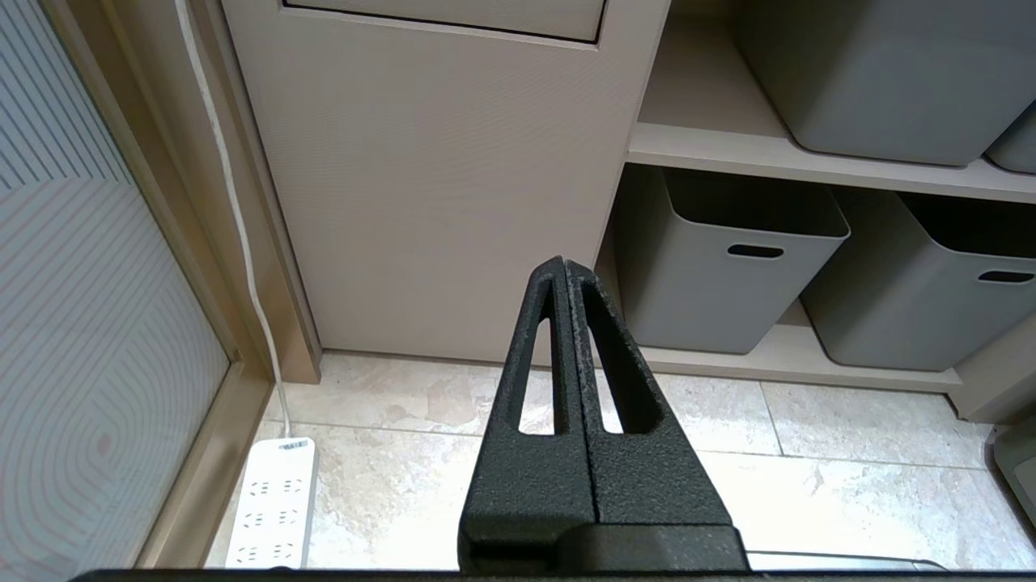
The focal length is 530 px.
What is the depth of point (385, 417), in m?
0.830
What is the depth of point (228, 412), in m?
0.705
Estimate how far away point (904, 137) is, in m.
0.601
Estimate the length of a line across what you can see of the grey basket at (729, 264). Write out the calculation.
True size ≈ 31.7 cm
Edge pixels: (616, 252), (814, 273)
Size in pixels = √((814 − 616)² + (273 − 252)²) = 199 px
